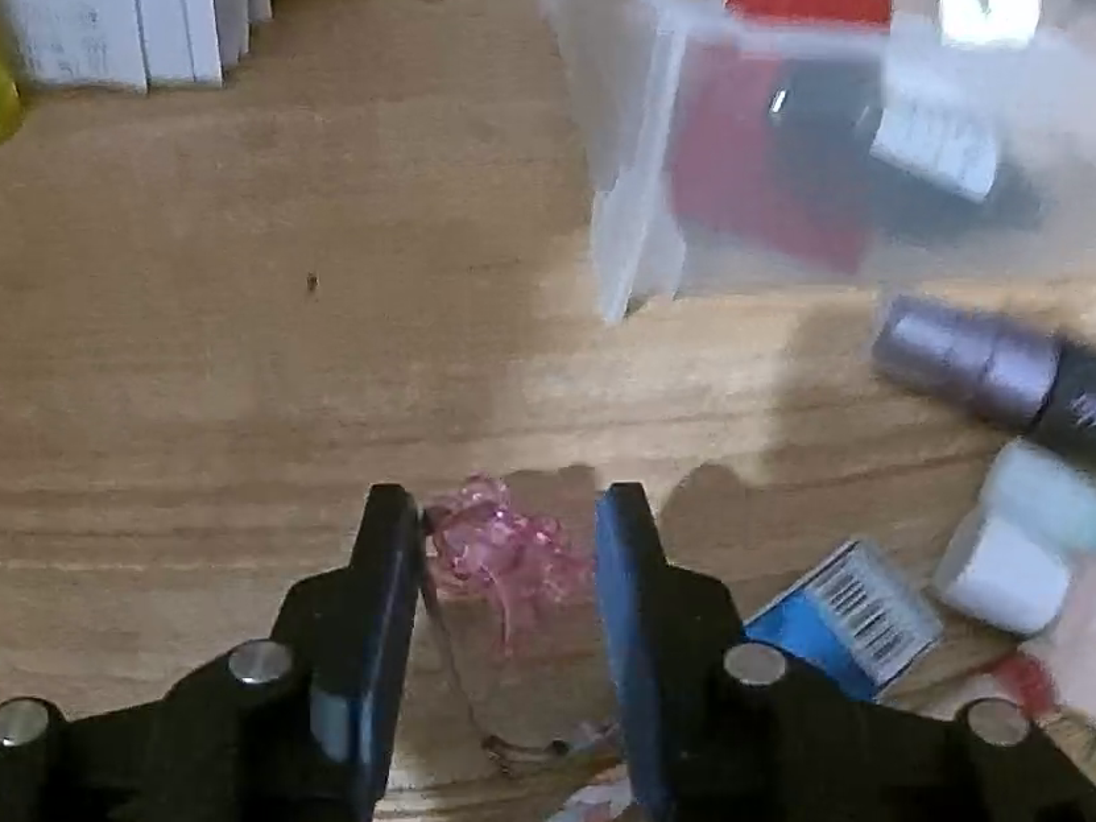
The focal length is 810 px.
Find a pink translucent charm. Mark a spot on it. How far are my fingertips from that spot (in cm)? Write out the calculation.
Where the fingertips would meet: at (508, 521), depth ≈ 13.1 cm
Pink translucent charm: at (499, 552), depth ≈ 14.2 cm
Ahead = object depth - fingertip depth = 14.2 - 13.1 = 1.1 cm
Right of the fingertips ≈ -0.2 cm
Down from the fingertips ≈ 0.9 cm
Straight-line distance = √(ahead² + right² + down²) = √(1.1² + (-0.2)² + 0.9²) = 1.4 cm
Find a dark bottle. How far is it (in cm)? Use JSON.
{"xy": [1086, 403], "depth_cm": 14.9}
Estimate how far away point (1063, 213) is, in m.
0.180
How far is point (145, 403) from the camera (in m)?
0.166
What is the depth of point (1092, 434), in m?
0.150
